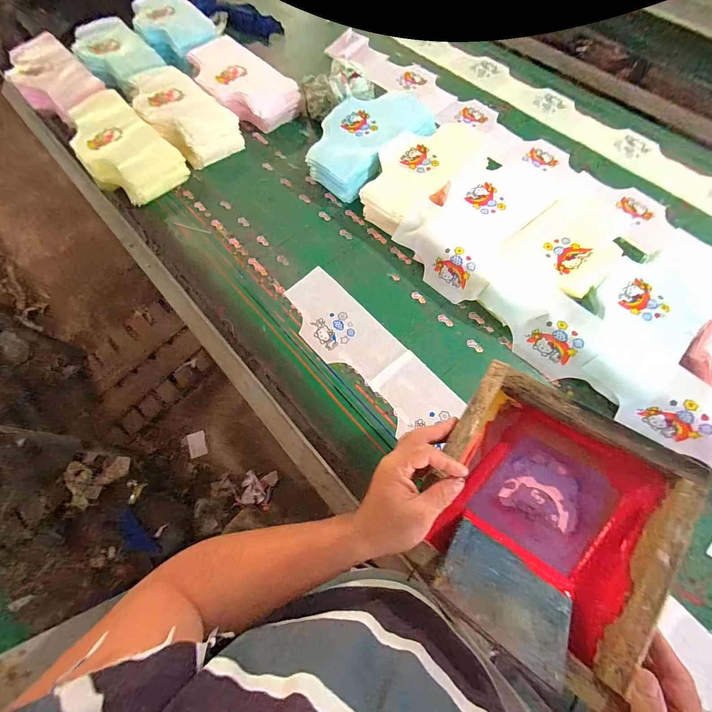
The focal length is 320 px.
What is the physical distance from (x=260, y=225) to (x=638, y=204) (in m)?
0.87

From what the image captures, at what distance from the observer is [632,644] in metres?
0.29

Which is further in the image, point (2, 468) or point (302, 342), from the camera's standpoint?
point (2, 468)

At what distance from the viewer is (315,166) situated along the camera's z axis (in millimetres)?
733

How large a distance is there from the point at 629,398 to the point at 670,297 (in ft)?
0.70

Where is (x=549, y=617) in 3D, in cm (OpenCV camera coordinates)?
(19.0, 25.8, 31.3)

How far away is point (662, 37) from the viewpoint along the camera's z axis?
3.668ft

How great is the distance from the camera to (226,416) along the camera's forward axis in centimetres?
142.8

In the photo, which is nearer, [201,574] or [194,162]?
[201,574]

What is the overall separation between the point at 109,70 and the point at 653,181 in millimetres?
1418

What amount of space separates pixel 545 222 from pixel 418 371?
1.332 feet

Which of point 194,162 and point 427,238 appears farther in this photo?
point 194,162

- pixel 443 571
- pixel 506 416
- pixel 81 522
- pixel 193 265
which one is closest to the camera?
pixel 443 571

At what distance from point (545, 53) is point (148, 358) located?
1.91m

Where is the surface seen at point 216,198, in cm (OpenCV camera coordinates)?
(-33.9, -38.3, 77.2)

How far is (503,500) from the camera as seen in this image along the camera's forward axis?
393 mm

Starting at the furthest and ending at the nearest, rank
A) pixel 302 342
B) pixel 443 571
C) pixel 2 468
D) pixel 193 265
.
pixel 2 468, pixel 193 265, pixel 302 342, pixel 443 571

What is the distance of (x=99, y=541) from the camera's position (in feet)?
4.33

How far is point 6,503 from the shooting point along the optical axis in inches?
43.06

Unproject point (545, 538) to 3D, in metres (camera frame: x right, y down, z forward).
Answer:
(0.221, 0.212, 0.370)

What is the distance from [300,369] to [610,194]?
2.666ft

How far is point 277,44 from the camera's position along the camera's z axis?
102.6cm

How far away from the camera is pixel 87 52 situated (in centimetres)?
85.1
